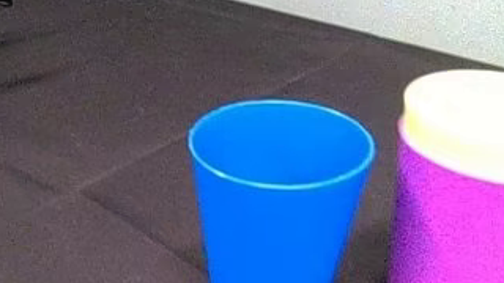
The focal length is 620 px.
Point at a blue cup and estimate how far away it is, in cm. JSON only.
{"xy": [279, 222], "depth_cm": 20.0}
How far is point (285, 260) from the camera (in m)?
0.212
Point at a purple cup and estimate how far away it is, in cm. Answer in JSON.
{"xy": [481, 244], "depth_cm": 20.6}
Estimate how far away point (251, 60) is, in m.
0.497
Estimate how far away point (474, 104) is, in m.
0.209
